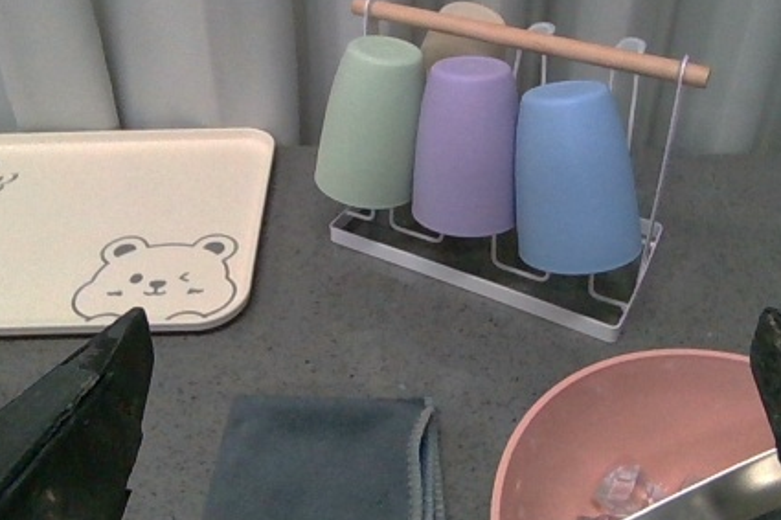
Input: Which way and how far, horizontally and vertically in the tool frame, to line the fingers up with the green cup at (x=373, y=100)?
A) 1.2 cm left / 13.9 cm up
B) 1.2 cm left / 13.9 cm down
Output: B
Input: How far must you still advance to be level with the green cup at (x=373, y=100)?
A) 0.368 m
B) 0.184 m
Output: A
